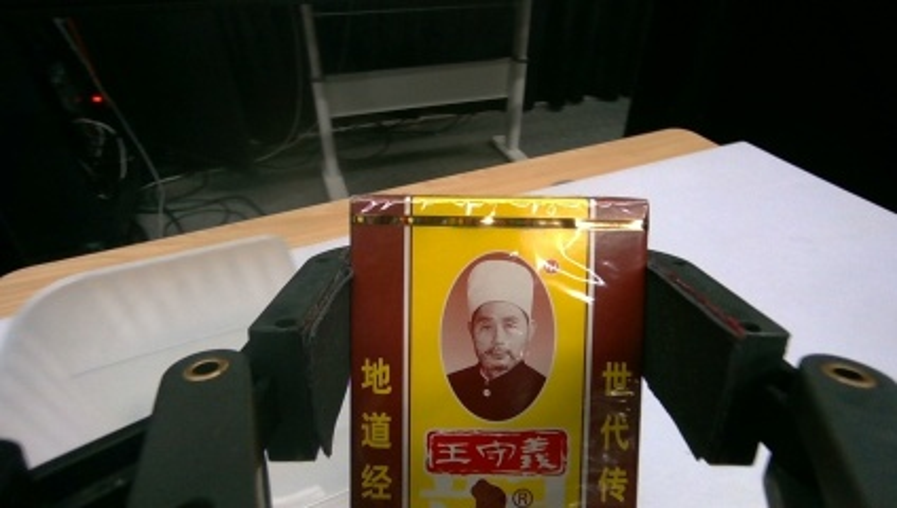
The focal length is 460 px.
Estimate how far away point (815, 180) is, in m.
0.495
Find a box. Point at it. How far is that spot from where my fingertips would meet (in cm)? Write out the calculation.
Where the fingertips would meet: at (487, 284), depth ≈ 11.4 cm
Box: at (500, 280), depth ≈ 8.2 cm
Ahead = object depth - fingertip depth = 8.2 - 11.4 = -3.2 cm
Right of the fingertips ≈ 0.0 cm
Down from the fingertips ≈ -0.3 cm
Total distance = sqrt(ahead^2 + right^2 + down^2) = sqrt((-3.2)^2 + 0.0^2 + (-0.3)^2) = 3.2 cm
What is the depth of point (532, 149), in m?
1.922
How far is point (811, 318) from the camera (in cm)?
34.0
